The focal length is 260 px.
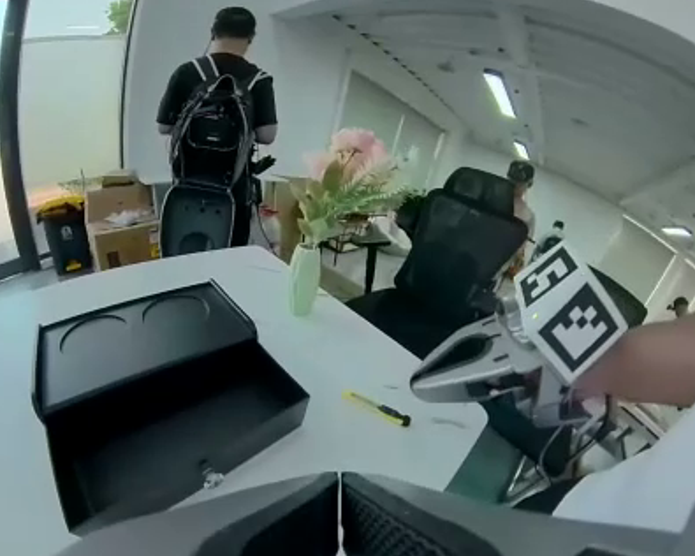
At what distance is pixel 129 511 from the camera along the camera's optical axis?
4.56 inches

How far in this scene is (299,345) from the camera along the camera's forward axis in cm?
40.6

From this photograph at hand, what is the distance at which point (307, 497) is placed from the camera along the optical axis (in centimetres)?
6.5

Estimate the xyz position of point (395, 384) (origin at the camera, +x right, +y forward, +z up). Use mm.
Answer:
(73, 374, -158)

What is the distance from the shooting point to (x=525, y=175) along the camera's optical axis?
173.0 centimetres

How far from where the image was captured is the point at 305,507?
0.200 ft

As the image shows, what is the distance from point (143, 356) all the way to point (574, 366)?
0.393m

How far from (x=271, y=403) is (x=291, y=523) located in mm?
256

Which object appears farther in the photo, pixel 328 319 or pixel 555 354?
pixel 328 319

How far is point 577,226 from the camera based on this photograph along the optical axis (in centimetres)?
404.8

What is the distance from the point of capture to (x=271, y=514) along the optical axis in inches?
2.03

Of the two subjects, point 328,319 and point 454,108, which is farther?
point 454,108

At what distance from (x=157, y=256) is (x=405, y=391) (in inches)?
78.64

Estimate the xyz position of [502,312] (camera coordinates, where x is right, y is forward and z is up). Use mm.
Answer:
(146, 231, -27)

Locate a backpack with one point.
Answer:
(219, 88)

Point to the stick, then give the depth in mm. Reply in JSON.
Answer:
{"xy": [377, 409], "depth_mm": 322}

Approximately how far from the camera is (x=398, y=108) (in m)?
4.139

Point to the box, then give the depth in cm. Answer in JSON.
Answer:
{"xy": [159, 389], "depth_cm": 22.3}

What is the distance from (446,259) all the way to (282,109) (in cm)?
256.5

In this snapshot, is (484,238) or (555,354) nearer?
(555,354)
